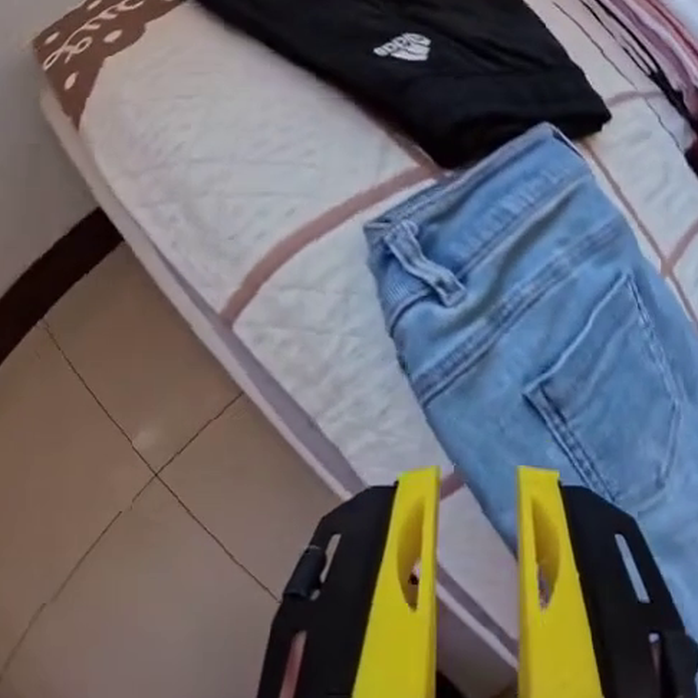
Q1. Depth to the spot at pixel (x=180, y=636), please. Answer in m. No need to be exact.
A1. 0.77

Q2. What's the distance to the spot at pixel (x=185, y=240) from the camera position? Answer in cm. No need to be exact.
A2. 32

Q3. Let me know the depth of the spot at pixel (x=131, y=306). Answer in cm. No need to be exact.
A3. 95

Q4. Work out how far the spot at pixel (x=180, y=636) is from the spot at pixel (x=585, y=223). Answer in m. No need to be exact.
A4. 1.09

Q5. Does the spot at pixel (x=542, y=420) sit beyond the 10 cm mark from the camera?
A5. yes

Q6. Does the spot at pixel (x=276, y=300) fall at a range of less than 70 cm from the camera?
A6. yes

